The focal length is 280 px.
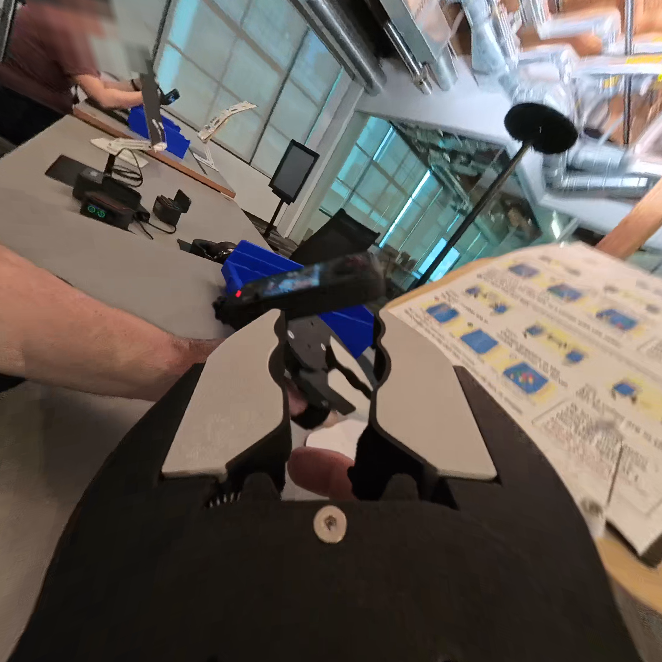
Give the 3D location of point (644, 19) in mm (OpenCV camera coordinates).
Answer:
(2454, -2438, 2174)

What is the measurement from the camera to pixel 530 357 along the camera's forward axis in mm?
291

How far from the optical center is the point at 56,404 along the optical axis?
0.742 feet

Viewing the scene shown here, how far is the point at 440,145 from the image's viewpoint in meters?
4.56

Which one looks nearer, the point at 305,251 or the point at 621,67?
the point at 305,251

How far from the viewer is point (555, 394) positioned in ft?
0.86

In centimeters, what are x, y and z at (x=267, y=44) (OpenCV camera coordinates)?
(-89.7, -403.6, 391.5)

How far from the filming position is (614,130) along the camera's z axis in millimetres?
2753

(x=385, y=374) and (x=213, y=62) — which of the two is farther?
(x=213, y=62)

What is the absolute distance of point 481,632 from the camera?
0.04 metres

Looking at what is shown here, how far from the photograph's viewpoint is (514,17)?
7.632 feet

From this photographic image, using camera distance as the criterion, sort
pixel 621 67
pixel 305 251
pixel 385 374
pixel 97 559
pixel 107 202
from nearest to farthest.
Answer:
1. pixel 97 559
2. pixel 385 374
3. pixel 107 202
4. pixel 305 251
5. pixel 621 67

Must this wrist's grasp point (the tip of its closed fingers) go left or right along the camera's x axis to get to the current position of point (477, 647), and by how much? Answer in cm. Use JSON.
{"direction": "right", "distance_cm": 2.0}

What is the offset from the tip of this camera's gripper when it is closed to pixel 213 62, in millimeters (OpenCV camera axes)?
(-1594, -3654, 3640)

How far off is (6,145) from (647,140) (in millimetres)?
4611

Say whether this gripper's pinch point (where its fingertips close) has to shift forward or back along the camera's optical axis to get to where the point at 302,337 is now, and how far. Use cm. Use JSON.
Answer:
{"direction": "forward", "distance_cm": 8.6}

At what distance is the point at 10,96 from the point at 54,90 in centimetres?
18.1

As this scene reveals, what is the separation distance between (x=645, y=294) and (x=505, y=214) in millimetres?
5180

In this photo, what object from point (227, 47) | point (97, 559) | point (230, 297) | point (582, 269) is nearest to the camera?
point (97, 559)

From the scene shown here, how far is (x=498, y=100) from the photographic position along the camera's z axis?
289.2 cm

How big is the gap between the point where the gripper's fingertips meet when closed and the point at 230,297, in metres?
0.10

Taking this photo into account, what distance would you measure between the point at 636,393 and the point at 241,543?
357mm

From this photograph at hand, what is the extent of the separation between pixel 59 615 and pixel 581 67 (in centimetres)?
361.9

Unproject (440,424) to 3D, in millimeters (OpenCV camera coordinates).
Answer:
(29, 25, 73)

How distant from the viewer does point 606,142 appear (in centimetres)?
290.1

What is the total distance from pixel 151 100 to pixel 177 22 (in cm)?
389.8

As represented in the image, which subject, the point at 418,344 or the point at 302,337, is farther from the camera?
the point at 302,337
